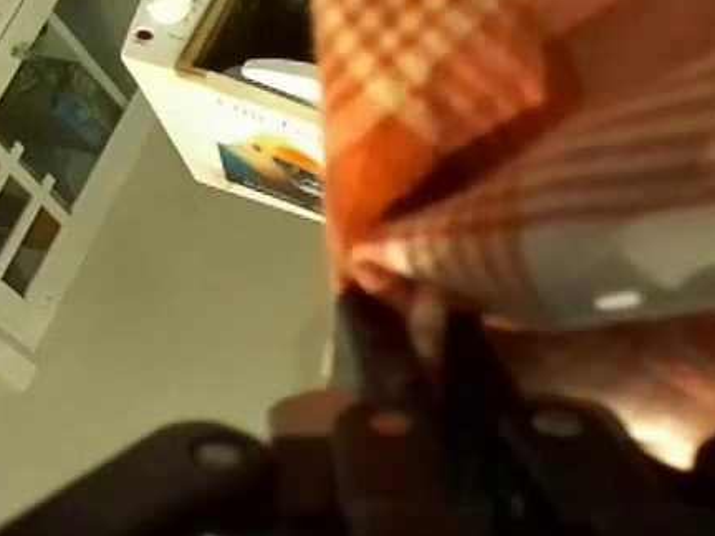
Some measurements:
**What's the spatial distance between the surface at (x=211, y=171) and the surface at (x=171, y=306)? Use m.**
1.46 m

**The surface at (x=100, y=191) and the surface at (x=211, y=171): which is further from the camera?**
the surface at (x=100, y=191)

**Looking at this photo, what's the depth of the surface at (x=12, y=427)? Use m.**
2.53 m

**depth from camera for the surface at (x=270, y=227)
Use m.**
2.55 m

**What depth would a depth sensor at the camera report for the surface at (x=187, y=105)? Use m.**
1.02 m

**Depth reading at the surface at (x=177, y=23)? Use m.**
1.00 m

